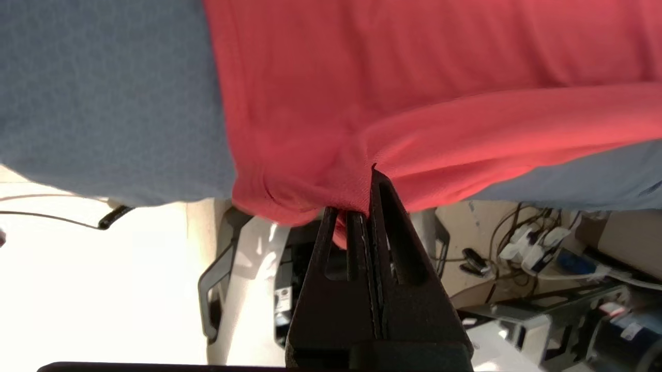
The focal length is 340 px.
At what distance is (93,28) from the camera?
0.539ft

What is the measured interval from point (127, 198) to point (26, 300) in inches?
29.05

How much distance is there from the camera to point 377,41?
192mm

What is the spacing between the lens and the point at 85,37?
16.6 cm

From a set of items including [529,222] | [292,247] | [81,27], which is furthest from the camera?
[529,222]

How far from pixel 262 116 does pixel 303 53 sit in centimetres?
4.1

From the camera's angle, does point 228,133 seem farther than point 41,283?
No

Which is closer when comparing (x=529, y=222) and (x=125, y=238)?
(x=125, y=238)

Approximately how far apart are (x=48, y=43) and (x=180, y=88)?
6.2cm

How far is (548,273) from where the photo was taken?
1261mm

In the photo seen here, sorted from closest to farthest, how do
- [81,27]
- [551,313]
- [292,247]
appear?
[81,27] → [551,313] → [292,247]

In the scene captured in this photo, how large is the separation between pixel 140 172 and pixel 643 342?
26.69 inches

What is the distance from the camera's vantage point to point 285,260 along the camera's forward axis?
683 millimetres

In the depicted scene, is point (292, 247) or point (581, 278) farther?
point (581, 278)

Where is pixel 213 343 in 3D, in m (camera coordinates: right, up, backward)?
(-0.238, -0.314, -0.686)

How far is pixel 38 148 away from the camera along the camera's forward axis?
7.66 inches

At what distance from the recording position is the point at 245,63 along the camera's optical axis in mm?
182

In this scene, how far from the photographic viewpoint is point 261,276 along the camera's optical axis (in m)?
0.64

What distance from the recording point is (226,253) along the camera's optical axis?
0.63 metres

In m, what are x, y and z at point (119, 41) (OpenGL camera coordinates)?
(-0.106, 0.075, -0.169)

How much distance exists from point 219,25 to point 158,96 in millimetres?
53

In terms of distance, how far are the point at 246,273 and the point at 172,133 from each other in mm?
473

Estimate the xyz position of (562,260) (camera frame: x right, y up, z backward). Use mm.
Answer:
(887, -266, -1263)
